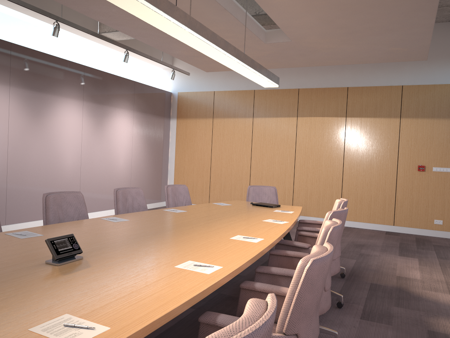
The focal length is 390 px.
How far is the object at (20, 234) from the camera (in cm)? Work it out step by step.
Opposite edges: (13, 233), (26, 234)
Actual size ~ 10.0 cm
Size in pixels = sqrt((26 - 13)**2 + (234 - 233)**2) = 13 px
Distance from the camera = focal length * actual size / size in pixels = 390 * 10.0 / 13 = 300.0 cm
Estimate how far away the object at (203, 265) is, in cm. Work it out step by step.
Opposite edges: (193, 264), (213, 266)
Actual size ~ 11.8 cm
Size in pixels = sqrt((213 - 193)**2 + (266 - 264)**2) = 20 px
Distance from the camera = focal length * actual size / size in pixels = 390 * 11.8 / 20 = 230.1 cm
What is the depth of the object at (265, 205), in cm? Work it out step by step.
Opposite edges: (250, 203), (280, 206)
Actual size ~ 40.8 cm
Size in pixels = sqrt((280 - 250)**2 + (206 - 203)**2) = 30 px
Distance from the camera = focal length * actual size / size in pixels = 390 * 40.8 / 30 = 530.4 cm
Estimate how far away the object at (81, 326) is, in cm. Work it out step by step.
Opposite edges: (63, 324), (95, 328)
Actual size ~ 11.7 cm
Size in pixels = sqrt((95 - 63)**2 + (328 - 324)**2) = 32 px
Distance from the camera = focal length * actual size / size in pixels = 390 * 11.7 / 32 = 142.6 cm
